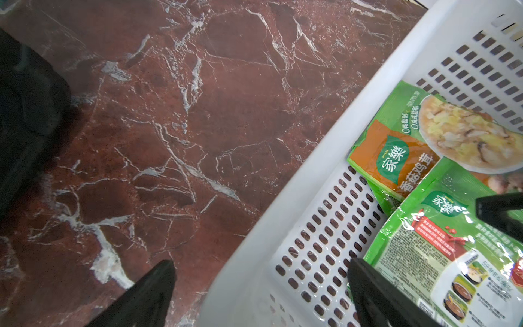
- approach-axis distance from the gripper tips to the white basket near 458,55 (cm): 16.0
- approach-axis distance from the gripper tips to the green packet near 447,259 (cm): 4.9
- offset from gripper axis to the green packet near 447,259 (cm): right 17.1 and down 6.1
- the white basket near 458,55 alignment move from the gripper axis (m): right 0.210 and up 0.096
